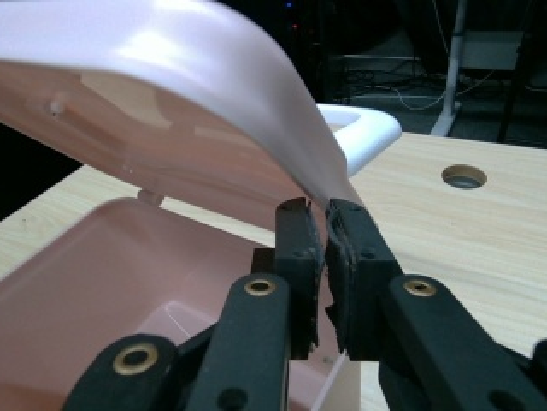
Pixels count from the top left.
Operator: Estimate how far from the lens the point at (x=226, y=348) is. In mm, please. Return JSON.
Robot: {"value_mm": 55}
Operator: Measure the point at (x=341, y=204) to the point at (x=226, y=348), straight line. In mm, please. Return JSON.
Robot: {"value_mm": 60}
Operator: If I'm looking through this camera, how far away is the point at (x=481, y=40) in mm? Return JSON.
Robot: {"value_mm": 1411}
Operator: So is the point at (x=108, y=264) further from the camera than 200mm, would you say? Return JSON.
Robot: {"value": true}
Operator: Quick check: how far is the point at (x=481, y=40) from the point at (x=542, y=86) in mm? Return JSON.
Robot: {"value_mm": 498}
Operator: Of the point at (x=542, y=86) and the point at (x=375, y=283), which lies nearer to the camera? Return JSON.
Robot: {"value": "point at (x=375, y=283)"}
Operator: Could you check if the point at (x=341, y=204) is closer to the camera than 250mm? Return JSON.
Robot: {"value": true}
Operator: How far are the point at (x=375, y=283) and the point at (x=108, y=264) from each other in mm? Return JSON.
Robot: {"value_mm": 276}
